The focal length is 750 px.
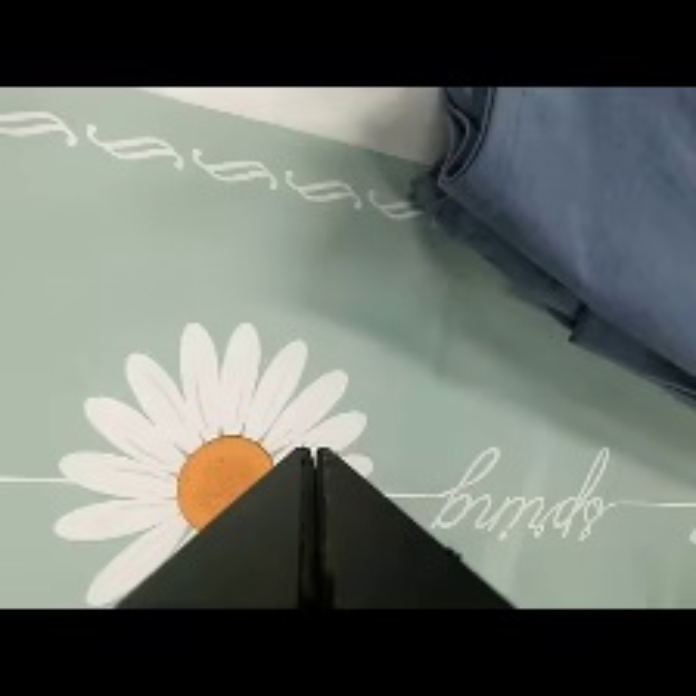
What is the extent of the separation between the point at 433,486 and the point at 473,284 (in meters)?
0.09

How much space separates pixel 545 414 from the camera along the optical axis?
1.107 feet

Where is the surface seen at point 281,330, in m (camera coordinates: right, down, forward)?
(-0.016, -0.011, 0.280)

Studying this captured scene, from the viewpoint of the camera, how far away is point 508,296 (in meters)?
0.32

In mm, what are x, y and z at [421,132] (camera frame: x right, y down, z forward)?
(38, -91, 296)

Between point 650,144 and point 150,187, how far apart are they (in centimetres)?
21.0

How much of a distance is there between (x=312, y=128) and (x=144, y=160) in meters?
0.06

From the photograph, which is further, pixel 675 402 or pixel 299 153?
pixel 675 402

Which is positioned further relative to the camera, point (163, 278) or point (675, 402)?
point (675, 402)

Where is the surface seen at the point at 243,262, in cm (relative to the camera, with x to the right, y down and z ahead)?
(-2.9, -3.5, 27.1)

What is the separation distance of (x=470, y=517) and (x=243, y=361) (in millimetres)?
126

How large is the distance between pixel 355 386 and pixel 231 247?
0.07 metres

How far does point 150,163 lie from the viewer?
0.832ft

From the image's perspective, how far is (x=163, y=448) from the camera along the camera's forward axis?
0.27 meters

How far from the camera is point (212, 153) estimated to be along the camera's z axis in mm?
262

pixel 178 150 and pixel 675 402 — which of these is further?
pixel 675 402

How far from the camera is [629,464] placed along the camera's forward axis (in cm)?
36.2

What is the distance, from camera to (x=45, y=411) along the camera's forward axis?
24.7 cm

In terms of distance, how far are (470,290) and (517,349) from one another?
3.6 cm

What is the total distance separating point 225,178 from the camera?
0.27 m

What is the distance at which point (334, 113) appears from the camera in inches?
11.01
